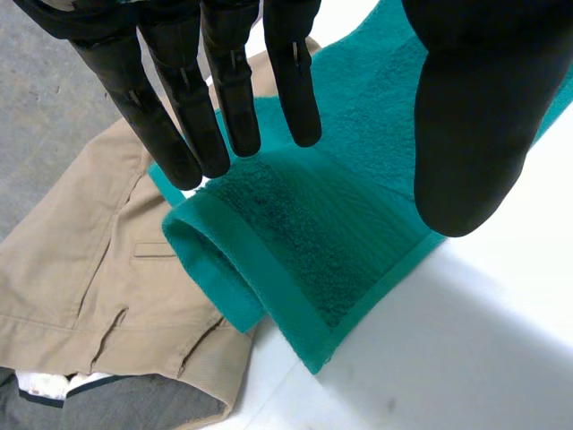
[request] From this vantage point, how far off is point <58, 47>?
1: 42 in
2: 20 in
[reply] 2
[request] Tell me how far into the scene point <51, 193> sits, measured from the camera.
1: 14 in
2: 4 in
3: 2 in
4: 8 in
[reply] 1
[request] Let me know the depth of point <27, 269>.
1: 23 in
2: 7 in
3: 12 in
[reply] 3
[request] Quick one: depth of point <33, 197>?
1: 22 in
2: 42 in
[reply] 1
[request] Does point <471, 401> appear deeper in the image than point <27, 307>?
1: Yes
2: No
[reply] 2
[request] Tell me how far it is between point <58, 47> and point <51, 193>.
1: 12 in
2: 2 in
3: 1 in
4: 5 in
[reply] 1
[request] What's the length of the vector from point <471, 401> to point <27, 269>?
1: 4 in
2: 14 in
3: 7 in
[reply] 2
